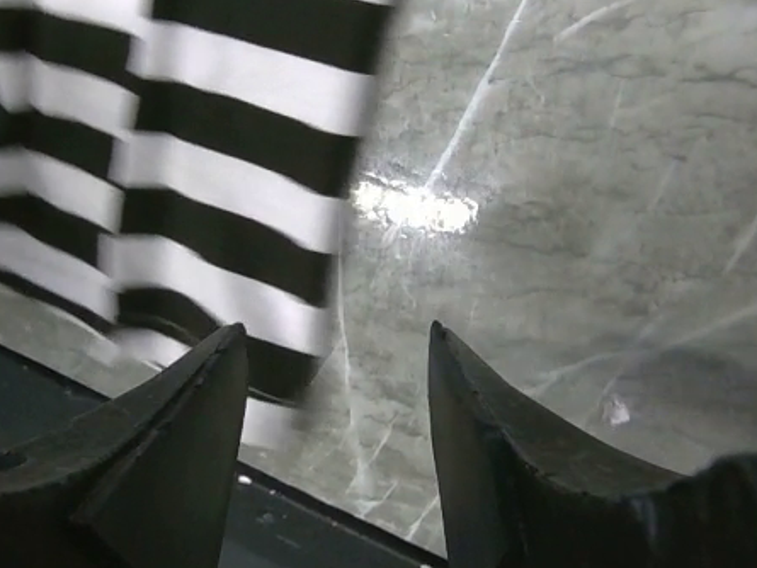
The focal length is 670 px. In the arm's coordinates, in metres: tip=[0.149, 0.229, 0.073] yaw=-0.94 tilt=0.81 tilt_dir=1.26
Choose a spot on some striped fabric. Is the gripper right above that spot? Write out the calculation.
Striped fabric: at (187, 11)
Going straight down, the gripper lands at: (451, 280)
Error right in the image ≈ -0.098 m
Error up in the image ≈ 0.081 m
Image right, in the arm's axes = (cos(yaw), sin(yaw)) = (cos(-0.94), sin(-0.94)) = (0.590, -0.808)
Image up, in the arm's axes = (-sin(yaw), cos(yaw)) = (0.808, 0.590)
Move = error right × image right + error up × image up = -0.098 × (0.590, -0.808) + 0.081 × (0.808, 0.590) = (0.008, 0.127) m
Goal = tip + move = (0.149, 0.229) + (0.008, 0.127) = (0.157, 0.356) m
Distance to move = √(0.008² + 0.127²) = 0.127 m
Lined up (within 0.02 m)? 0.127 ≥ 0.02, so no
